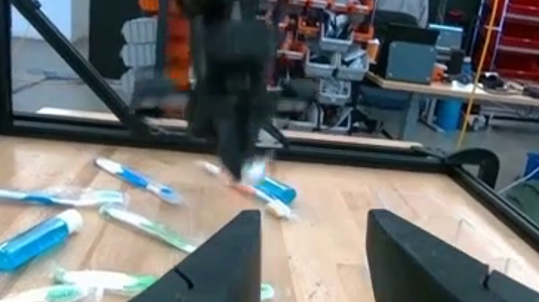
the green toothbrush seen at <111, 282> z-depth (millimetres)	399
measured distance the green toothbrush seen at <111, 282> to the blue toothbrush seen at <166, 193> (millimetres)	200
